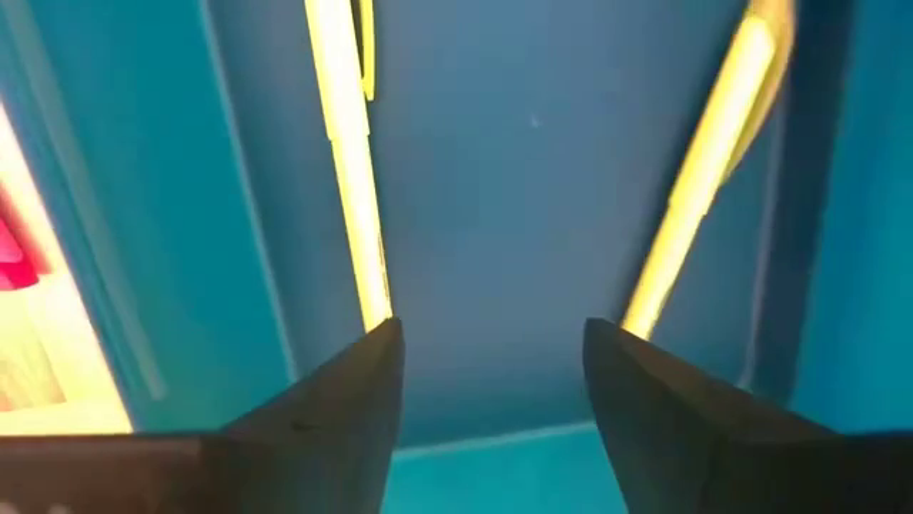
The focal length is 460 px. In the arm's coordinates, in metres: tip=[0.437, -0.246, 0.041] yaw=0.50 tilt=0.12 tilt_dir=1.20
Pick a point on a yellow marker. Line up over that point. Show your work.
Yellow marker: at (743, 93)
Spot straight below the gripper: (470, 274)
Offset right in the picture ≈ 0.079 m
Offset up in the picture ≈ 0.058 m
Picture right, in the arm's axes = (cos(yaw), sin(yaw)) = (cos(0.50), sin(0.50)) = (0.878, 0.479)
Picture up, in the arm's axes = (-sin(yaw), cos(yaw)) = (-0.479, 0.878)
Move = offset right × picture right + offset up × picture up = 0.079 × (0.878, 0.479) + 0.058 × (-0.479, 0.878) = (0.042, 0.089) m
New position = tip + move = (0.437, -0.246) + (0.042, 0.089) = (0.479, -0.157) m
Distance to move = √(0.042² + 0.089²) = 0.098 m
Already lined up (within 0.02 m)? 0.098 ≥ 0.02, so no
